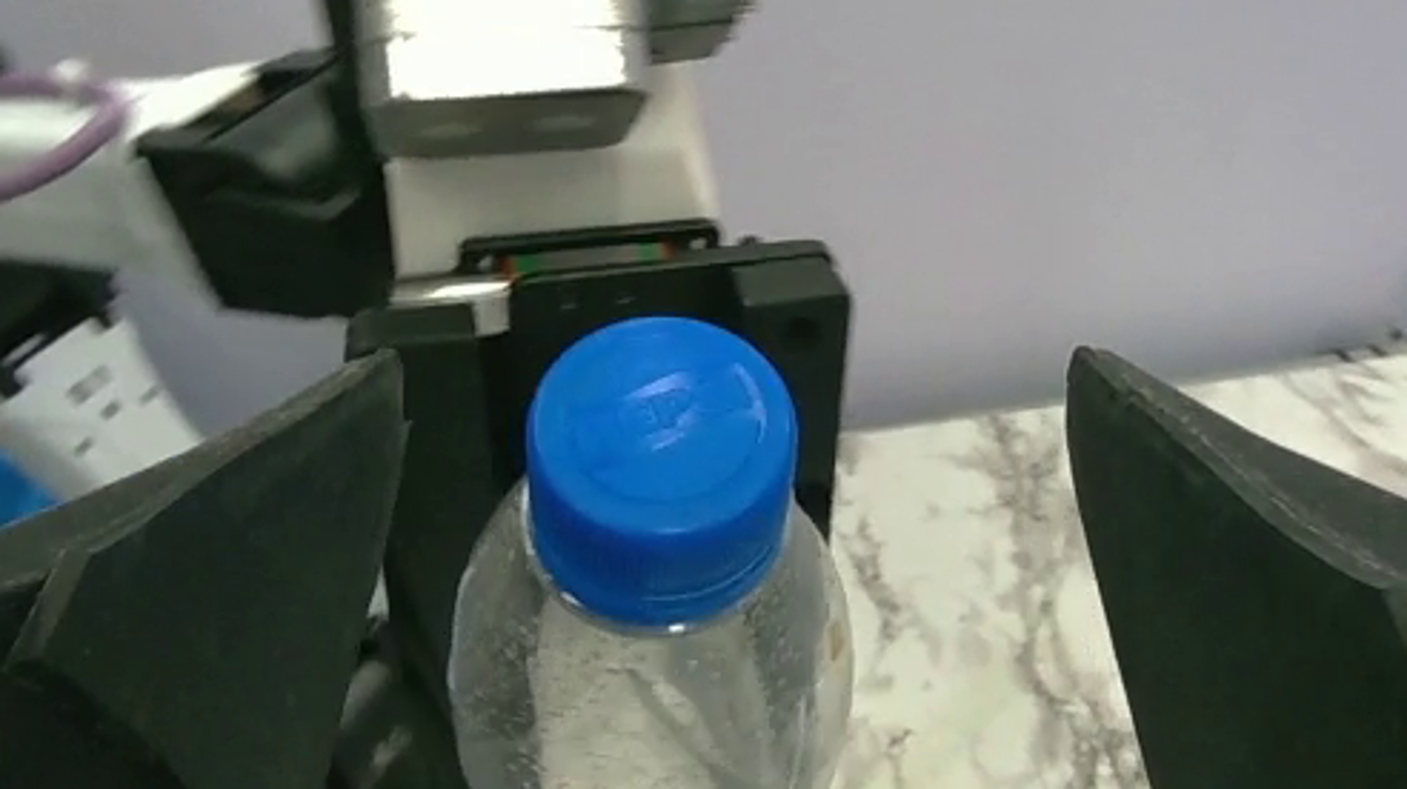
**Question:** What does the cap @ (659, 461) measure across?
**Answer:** About 2.8 cm.

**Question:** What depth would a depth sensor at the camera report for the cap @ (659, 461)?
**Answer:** About 11.7 cm.

